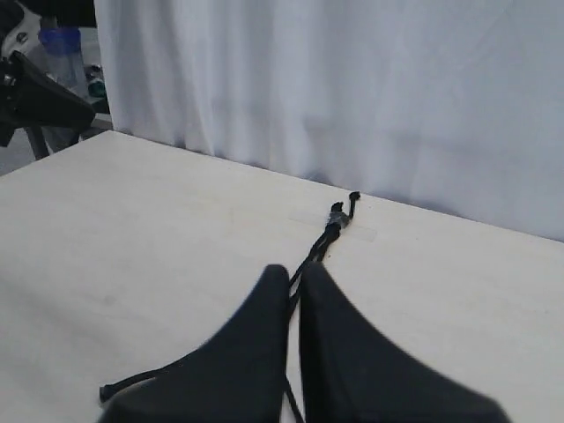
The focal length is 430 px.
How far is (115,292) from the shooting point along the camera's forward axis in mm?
533

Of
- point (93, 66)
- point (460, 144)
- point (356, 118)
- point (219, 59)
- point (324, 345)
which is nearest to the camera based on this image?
point (324, 345)

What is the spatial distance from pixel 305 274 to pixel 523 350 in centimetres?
46.2

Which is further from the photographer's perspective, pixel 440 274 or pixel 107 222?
pixel 107 222

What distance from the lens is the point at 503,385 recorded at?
43.0 cm

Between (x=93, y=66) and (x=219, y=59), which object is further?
(x=93, y=66)

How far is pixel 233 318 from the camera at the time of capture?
8.5 cm

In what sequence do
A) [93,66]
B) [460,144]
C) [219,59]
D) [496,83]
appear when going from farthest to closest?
1. [93,66]
2. [219,59]
3. [460,144]
4. [496,83]

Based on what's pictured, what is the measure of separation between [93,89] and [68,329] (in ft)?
2.751

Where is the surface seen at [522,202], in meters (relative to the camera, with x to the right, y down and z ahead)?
(0.351, 0.010, 0.638)

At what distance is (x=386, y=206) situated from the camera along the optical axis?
28.29 inches

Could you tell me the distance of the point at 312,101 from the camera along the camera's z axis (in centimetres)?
70.8

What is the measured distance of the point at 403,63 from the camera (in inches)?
24.12

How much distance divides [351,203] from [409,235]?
11.2cm

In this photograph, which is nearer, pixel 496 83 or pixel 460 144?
pixel 496 83

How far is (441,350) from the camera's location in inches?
18.37

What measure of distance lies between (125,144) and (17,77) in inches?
23.07

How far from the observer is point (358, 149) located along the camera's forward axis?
718 millimetres

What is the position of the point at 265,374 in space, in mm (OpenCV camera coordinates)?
(-2, 26, 64)

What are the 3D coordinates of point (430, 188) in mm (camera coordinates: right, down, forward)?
(238, -11, 696)

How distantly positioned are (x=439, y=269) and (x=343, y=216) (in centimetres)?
15.5

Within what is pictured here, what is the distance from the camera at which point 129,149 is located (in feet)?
2.928

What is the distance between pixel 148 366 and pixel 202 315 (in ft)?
0.264
